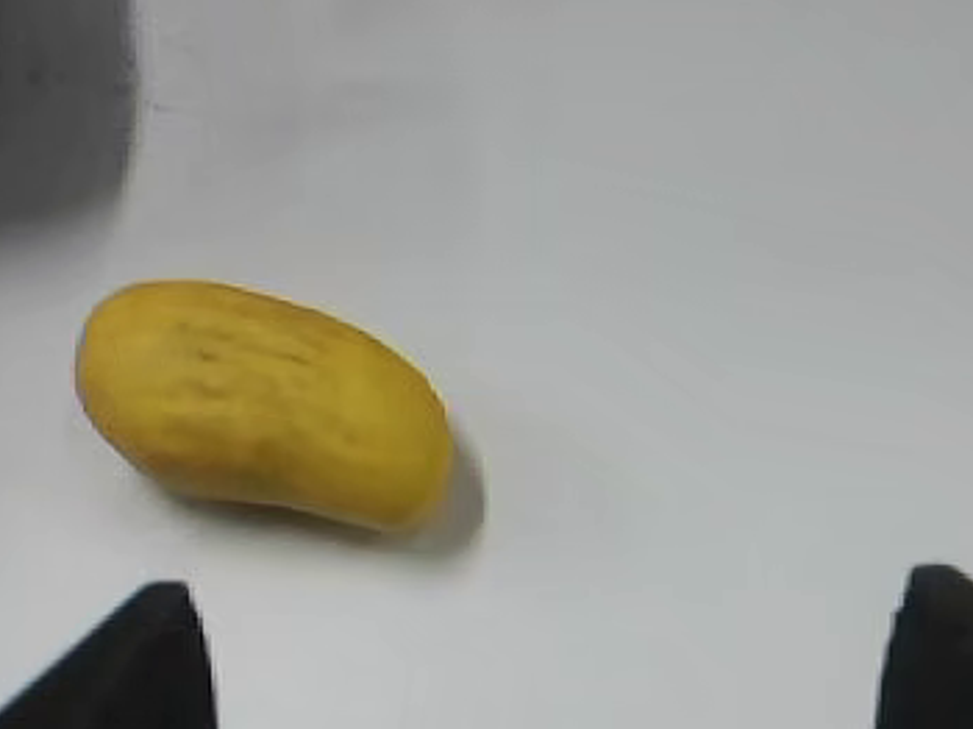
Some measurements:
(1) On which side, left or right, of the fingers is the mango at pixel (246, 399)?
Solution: Left
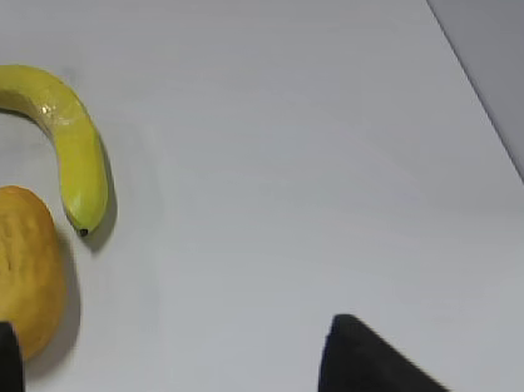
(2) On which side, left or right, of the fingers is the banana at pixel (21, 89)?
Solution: Left
